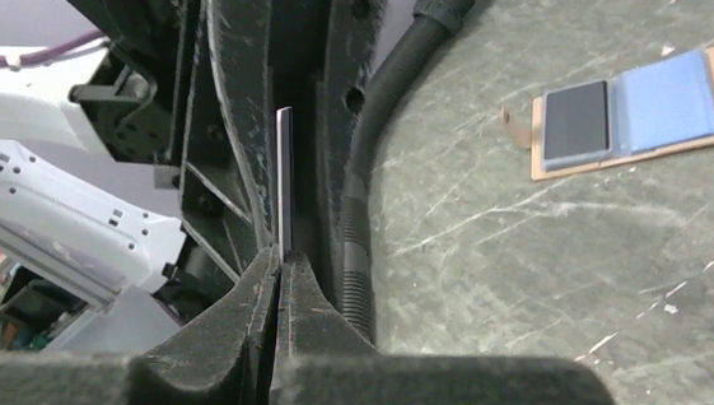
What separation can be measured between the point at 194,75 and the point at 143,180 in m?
0.644

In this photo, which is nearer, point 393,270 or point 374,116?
point 393,270

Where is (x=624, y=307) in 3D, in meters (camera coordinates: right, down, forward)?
(0.191, 0.076, 0.418)

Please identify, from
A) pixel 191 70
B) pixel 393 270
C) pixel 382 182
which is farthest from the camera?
pixel 382 182

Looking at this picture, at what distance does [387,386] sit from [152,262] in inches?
19.60

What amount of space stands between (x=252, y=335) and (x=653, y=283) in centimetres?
40.3

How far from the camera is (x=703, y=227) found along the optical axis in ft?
1.382

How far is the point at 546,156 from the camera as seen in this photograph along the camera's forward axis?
1.711 feet

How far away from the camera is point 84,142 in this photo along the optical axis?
1.092 feet

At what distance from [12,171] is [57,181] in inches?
1.53

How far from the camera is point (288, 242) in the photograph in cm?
16.4

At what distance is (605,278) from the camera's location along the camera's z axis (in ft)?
1.439

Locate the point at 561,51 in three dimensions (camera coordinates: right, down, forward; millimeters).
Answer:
(217, -162, 609)

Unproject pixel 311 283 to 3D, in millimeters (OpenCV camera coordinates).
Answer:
(-10, 17, 115)

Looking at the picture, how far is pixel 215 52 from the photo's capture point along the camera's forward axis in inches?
7.08

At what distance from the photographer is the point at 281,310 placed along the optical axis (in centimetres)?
10.0

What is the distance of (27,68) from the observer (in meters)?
0.330

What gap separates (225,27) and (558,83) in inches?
18.91

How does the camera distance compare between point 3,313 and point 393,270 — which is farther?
point 3,313

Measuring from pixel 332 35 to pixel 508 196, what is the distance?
0.376 meters

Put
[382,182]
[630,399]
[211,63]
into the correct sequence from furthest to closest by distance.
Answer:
[382,182], [630,399], [211,63]

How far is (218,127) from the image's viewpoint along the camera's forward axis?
0.207 m

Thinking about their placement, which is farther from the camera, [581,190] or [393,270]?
[393,270]
